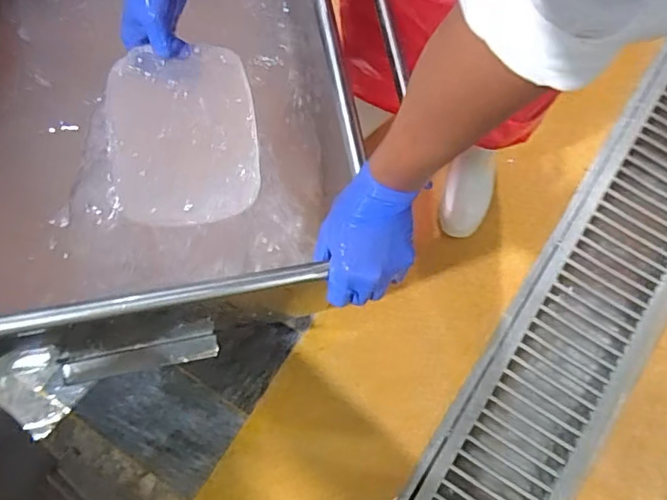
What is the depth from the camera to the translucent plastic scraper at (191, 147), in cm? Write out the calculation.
Opposite edges: (194, 45), (194, 225)
True span across the view ≈ 17.6 cm
Span in pixels = 225 - 45 = 180 px
Focal length ≈ 550 px
Depth = focal length · true span / span in pixels = 550 · 17.6 / 180 = 53.8 cm
